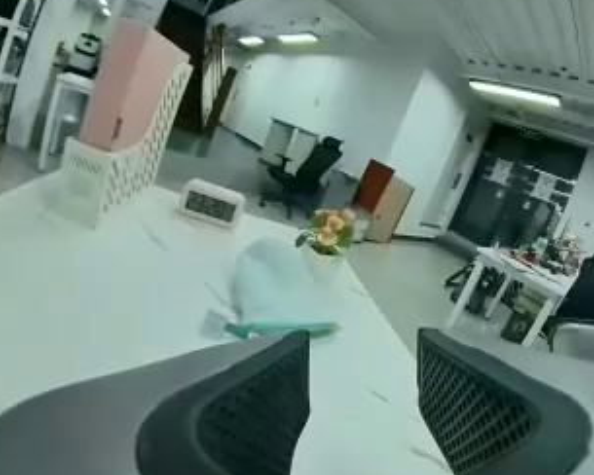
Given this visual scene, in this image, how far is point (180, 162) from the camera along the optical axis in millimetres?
3480

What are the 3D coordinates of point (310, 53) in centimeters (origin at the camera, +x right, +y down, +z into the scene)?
(12.6, -308.1, 436.5)

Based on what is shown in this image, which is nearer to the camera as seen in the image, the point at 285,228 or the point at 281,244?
the point at 281,244

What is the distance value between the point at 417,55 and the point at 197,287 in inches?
150.30

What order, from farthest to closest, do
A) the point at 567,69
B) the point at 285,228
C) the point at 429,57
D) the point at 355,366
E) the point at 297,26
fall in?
1. the point at 297,26
2. the point at 429,57
3. the point at 567,69
4. the point at 285,228
5. the point at 355,366

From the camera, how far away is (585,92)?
1973 mm

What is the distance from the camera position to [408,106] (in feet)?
10.173

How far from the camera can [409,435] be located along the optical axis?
0.294 metres

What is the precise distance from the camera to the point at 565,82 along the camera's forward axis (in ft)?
6.985

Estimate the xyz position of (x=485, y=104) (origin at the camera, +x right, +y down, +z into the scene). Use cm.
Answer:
(296.5, -209.0, 371.1)

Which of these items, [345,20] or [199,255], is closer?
[199,255]

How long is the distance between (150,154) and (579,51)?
3.480 meters

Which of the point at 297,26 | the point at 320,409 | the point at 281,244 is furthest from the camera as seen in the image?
the point at 297,26

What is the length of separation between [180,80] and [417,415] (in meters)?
0.710

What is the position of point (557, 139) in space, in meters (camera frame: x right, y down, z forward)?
(3.865, -1.374, 3.134)

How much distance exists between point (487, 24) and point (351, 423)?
3520 mm

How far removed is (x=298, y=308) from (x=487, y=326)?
8.789 feet

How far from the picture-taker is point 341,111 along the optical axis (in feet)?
12.646

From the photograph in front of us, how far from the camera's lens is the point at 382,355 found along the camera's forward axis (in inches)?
16.62

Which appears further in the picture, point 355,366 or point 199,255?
point 199,255

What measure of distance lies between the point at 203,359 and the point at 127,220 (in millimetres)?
527

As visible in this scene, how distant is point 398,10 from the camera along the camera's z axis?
2.645m

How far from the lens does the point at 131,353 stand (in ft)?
0.953
